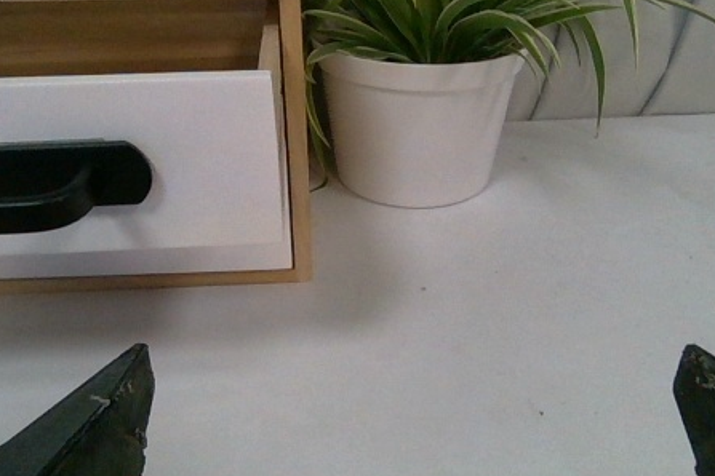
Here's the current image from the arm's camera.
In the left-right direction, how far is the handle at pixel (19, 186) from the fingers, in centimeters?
My estimate is 13.9 cm to the left.
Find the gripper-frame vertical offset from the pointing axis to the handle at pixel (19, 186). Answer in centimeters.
It's 4.6 cm down in the gripper's frame.
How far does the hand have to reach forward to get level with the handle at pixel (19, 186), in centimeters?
14.8 cm along the approach axis.
